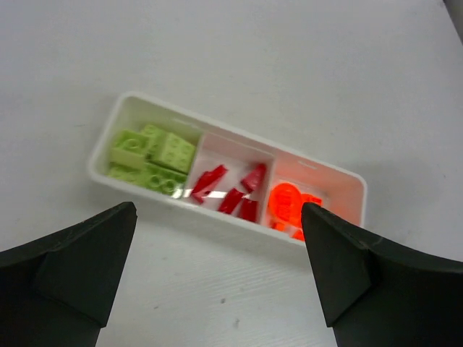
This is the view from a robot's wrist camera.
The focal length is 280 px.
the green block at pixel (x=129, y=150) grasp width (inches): 1.3
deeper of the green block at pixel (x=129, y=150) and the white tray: white tray
